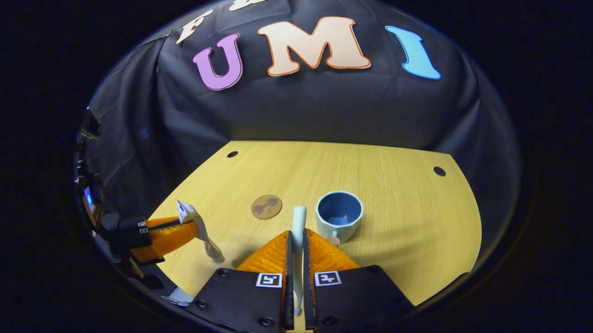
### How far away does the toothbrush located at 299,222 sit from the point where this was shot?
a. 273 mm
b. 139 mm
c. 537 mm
b.

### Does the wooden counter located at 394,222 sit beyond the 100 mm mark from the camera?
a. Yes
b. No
a.

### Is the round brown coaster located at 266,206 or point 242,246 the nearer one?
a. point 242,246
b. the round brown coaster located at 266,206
a.

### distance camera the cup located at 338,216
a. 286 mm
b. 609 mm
a.

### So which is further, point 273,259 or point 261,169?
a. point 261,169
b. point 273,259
a.

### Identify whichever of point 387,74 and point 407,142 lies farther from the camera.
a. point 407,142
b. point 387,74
a.

